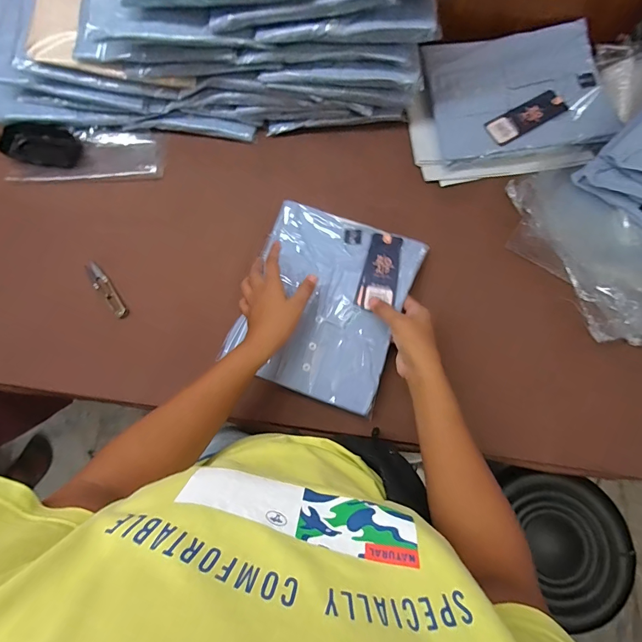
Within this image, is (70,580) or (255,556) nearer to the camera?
(70,580)

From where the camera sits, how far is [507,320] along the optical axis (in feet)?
1.80

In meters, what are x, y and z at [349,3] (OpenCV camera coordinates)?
(0.031, -0.350, 0.406)

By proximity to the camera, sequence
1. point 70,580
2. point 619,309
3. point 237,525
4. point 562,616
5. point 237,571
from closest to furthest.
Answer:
point 70,580 < point 237,571 < point 237,525 < point 619,309 < point 562,616

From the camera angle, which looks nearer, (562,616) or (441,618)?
(441,618)

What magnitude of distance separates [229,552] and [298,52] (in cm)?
53.6

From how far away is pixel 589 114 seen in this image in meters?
0.54

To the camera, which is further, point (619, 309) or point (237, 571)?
point (619, 309)

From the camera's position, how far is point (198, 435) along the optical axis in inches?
15.34

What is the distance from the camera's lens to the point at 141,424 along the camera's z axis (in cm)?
36.5

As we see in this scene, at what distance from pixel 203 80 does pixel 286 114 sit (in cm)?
12.2

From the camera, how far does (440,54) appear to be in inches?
22.85

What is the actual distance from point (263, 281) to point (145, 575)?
0.34 meters

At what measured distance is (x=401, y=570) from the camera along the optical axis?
0.22m

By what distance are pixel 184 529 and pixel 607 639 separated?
1.63 metres

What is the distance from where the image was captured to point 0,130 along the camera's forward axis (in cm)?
59.3

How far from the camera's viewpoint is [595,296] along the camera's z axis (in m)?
0.52

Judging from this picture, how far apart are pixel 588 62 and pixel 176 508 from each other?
80.1 cm

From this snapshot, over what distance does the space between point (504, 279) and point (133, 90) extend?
0.61 m

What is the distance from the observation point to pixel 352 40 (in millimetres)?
440

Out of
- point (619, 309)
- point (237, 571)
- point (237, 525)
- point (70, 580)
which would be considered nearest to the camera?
point (70, 580)

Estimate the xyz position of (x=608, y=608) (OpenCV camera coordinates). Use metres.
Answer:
(0.595, 0.593, 0.761)

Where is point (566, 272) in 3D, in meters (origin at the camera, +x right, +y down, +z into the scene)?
(0.349, -0.069, 0.525)
